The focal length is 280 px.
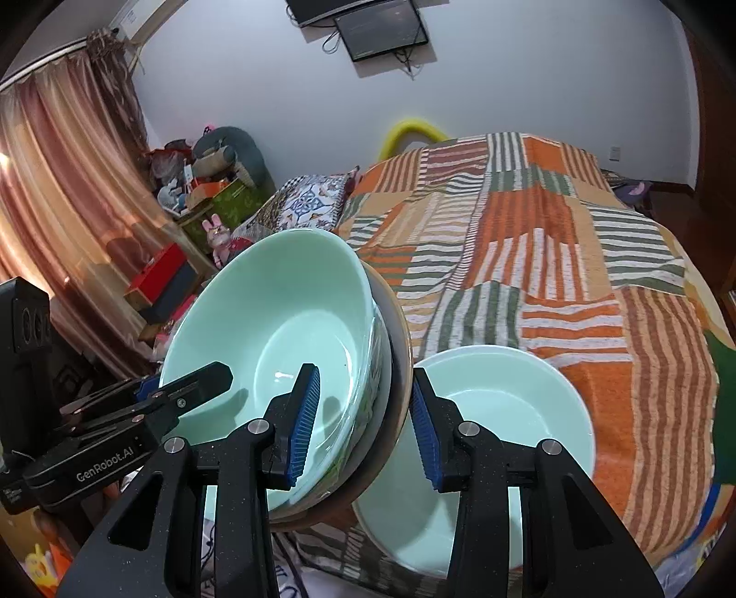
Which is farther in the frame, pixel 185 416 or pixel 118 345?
pixel 118 345

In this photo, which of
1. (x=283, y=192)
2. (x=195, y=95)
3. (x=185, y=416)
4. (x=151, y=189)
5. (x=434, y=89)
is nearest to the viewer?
(x=185, y=416)

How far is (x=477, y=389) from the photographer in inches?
8.62

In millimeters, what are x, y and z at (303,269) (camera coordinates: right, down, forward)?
(-31, -20, 152)

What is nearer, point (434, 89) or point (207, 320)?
point (207, 320)

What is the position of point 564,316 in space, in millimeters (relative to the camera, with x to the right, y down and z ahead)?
(211, 11, 239)

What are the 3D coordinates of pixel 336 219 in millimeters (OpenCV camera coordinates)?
(-66, -245, 778)

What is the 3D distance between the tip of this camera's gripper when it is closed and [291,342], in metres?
0.057

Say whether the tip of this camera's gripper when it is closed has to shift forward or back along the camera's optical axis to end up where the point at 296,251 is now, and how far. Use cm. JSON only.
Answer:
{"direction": "forward", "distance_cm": 1.9}

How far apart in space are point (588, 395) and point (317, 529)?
10.04 inches

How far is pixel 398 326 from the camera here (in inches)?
4.55

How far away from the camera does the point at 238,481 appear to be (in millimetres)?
54

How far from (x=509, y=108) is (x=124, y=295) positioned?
195.3cm

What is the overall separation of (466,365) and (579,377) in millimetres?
106

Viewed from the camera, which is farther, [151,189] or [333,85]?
[151,189]

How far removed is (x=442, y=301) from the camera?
1.027ft

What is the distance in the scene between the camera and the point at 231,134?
134.4cm

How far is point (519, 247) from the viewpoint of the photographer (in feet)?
1.033

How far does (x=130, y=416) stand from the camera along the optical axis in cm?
8.9

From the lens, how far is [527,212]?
371 millimetres

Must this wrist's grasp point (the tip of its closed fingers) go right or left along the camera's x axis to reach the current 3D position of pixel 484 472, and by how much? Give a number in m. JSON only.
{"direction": "right", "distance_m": 0.030}

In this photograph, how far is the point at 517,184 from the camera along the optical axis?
18.33 inches

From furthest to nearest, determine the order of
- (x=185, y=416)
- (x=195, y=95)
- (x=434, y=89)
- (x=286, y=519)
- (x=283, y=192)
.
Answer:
(x=195, y=95) > (x=434, y=89) > (x=283, y=192) > (x=185, y=416) > (x=286, y=519)

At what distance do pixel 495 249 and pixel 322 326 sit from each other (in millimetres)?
296

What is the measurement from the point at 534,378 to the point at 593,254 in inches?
8.76

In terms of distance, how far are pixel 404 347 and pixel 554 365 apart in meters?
0.184

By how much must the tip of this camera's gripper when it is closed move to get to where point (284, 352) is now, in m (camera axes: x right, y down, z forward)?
(-0.047, -0.009, 0.036)
